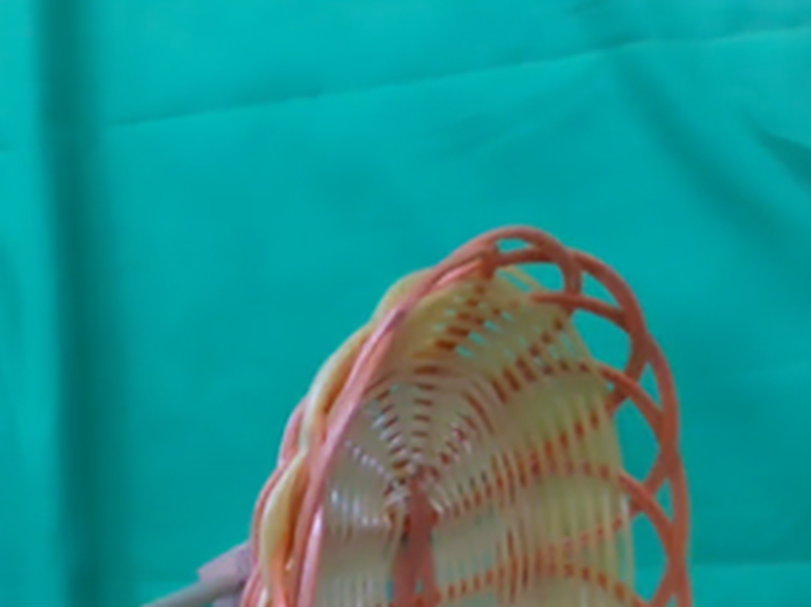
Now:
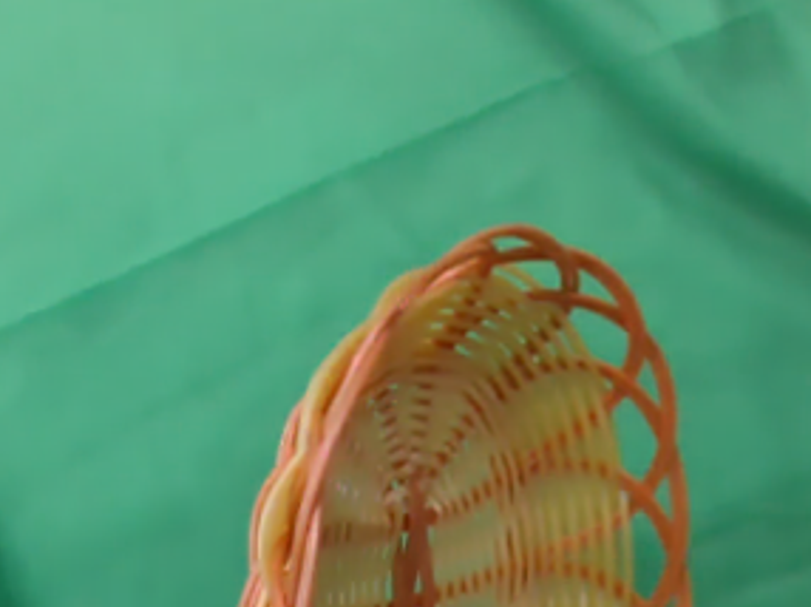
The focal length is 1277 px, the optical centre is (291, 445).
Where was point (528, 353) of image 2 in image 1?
moved
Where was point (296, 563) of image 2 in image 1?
moved
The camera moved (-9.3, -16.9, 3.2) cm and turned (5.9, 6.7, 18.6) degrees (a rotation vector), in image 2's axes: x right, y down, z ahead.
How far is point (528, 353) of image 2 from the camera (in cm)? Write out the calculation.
Same point in image 1: it moved, so can't triangulate
Depth ~ 23.9 cm
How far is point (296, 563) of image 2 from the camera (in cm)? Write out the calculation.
Same point in image 1: it moved, so can't triangulate
Depth ~ 17.7 cm
